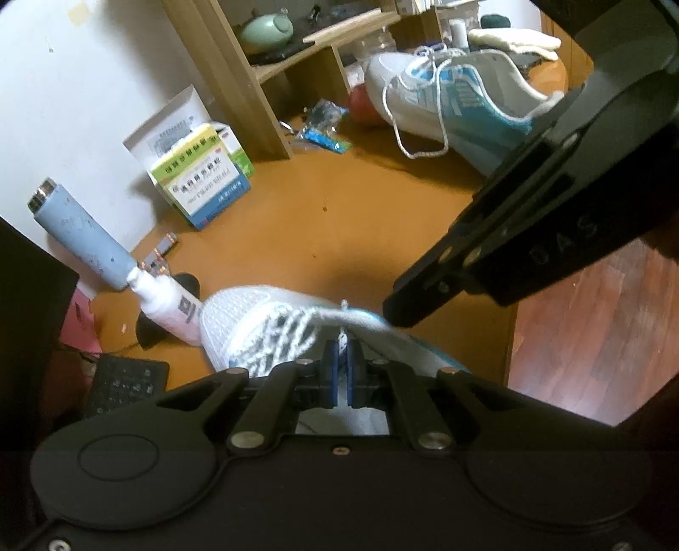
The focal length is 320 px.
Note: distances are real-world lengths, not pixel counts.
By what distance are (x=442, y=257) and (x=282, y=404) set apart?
0.270ft

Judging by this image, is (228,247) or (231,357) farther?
(228,247)

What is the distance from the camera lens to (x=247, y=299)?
9.58 inches

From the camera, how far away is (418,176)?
0.349 meters

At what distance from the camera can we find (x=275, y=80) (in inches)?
20.29

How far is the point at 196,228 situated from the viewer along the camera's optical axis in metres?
0.436

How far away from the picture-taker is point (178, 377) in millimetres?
294

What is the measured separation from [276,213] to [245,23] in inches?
12.79

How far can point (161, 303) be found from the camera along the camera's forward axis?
253 mm

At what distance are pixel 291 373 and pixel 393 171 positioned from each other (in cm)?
32.1

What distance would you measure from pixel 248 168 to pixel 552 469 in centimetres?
49.5

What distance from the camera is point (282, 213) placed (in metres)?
0.385

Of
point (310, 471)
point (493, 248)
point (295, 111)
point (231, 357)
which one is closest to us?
point (310, 471)

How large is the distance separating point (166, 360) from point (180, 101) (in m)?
0.361

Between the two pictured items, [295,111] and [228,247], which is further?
[295,111]

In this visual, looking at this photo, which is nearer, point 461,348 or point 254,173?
point 461,348

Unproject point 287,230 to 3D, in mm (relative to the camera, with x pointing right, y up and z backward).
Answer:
(-63, 51, -364)

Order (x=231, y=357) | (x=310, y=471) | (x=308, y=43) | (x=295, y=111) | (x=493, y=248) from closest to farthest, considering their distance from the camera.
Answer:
(x=310, y=471) → (x=493, y=248) → (x=231, y=357) → (x=308, y=43) → (x=295, y=111)

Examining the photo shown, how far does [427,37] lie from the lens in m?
0.578

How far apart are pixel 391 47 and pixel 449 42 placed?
0.980 feet

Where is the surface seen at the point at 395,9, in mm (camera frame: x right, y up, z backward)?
(104, 508, -440)

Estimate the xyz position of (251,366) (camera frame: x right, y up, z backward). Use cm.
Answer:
(-5.4, -5.6, -18.0)

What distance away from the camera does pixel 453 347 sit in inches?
9.12
